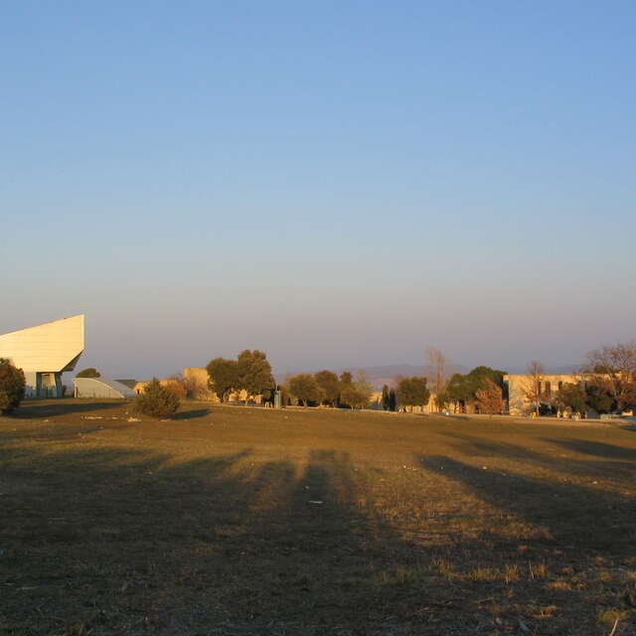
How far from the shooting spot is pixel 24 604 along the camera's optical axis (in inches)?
227

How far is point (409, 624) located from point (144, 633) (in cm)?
192

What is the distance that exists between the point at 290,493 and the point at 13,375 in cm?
3205

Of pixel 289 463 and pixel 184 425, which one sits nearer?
pixel 289 463

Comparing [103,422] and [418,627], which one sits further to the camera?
[103,422]

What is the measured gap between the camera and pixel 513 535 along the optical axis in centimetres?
1005

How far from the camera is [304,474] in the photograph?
1764 centimetres

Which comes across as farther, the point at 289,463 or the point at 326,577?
the point at 289,463

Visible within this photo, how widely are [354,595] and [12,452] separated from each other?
14.8m

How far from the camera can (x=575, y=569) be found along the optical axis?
734 centimetres

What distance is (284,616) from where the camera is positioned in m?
5.68

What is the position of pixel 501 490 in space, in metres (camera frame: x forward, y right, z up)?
(15.27, 3.84, -3.61)

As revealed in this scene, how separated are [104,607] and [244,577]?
160 cm

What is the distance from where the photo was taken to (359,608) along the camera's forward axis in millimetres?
5855

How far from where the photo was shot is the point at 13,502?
1104 cm

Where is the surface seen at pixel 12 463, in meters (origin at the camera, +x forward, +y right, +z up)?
(16.22, -6.79, -3.24)

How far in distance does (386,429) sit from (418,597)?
3897 cm

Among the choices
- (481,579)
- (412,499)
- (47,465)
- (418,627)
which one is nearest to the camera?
(418,627)

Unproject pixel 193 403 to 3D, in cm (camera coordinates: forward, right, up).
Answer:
(6338, -1083, -747)

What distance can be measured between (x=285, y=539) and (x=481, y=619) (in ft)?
14.3

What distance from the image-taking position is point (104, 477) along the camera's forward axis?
48.2ft

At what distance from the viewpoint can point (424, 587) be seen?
6445 millimetres

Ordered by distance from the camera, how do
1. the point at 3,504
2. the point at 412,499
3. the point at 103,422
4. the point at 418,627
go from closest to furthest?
1. the point at 418,627
2. the point at 3,504
3. the point at 412,499
4. the point at 103,422
